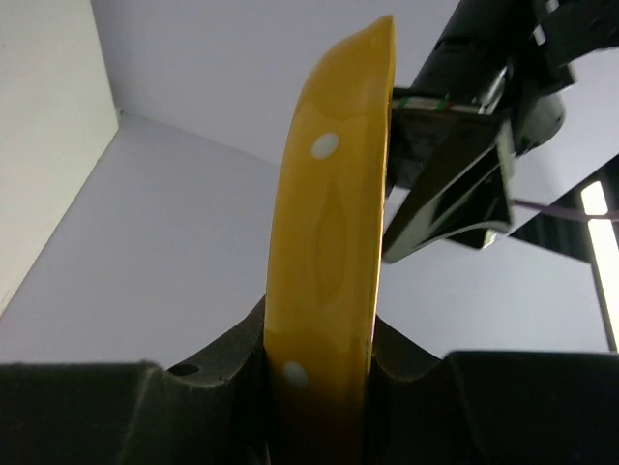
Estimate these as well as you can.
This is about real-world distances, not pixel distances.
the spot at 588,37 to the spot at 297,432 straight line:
25.1 centimeters.
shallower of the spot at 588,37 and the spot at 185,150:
The spot at 588,37.
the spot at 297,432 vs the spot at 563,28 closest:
The spot at 297,432.
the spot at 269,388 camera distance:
8.2 centimeters.
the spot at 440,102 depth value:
20.1 centimeters.
